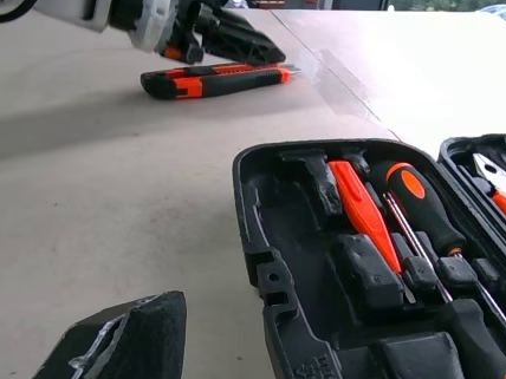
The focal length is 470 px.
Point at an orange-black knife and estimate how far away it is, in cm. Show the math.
Pixel: (219, 82)
Edges: (142, 86), (292, 74)
Apparent span = √((292 - 142)² + (86 - 74)²) = 150 px
Real span ≈ 14.3 cm
Distance from the camera = focal length × real span / apparent span = 470 × 14.3 / 150 = 44.8 cm
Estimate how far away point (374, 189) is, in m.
0.31
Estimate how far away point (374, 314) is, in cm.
23.7
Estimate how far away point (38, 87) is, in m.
0.41
